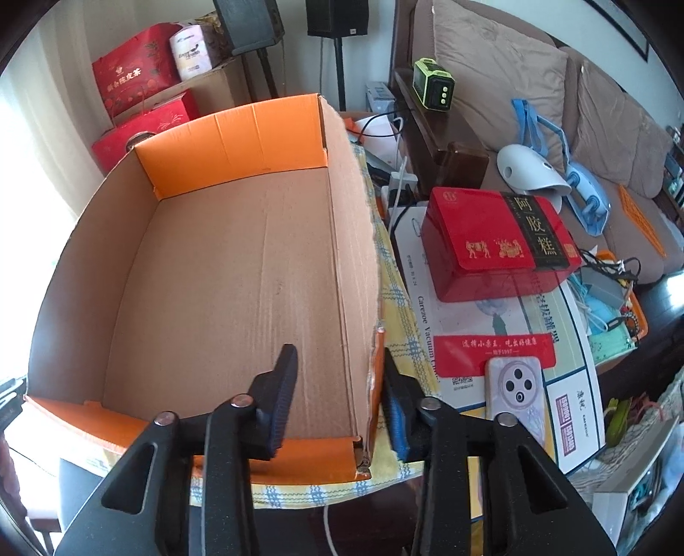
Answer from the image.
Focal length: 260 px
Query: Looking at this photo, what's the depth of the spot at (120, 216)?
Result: 8.2 inches
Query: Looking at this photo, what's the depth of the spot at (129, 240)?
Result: 9.0 inches
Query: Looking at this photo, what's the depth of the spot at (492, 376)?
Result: 8.9 inches
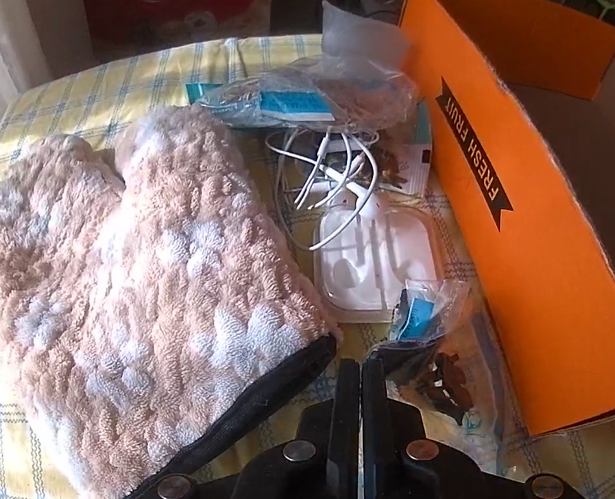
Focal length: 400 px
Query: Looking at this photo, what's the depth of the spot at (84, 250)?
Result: 6.9 inches
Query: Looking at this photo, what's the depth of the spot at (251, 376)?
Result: 5.2 inches
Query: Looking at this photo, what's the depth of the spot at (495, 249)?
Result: 6.9 inches
